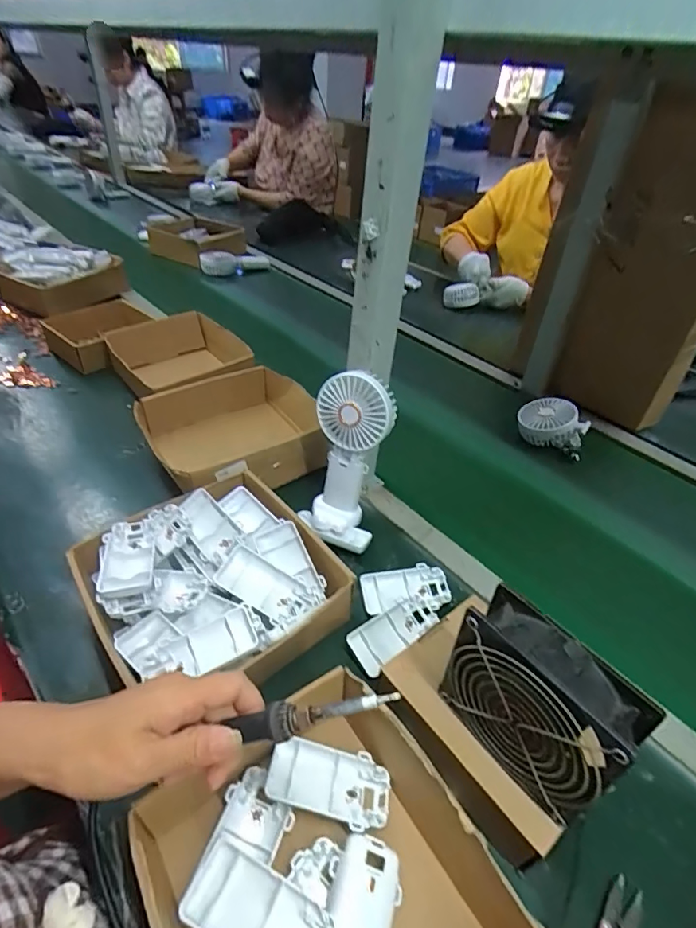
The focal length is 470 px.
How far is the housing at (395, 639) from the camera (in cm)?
48.2
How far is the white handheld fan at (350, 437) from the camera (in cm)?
54.2
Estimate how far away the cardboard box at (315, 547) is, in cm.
47.5
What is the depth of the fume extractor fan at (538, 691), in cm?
33.3
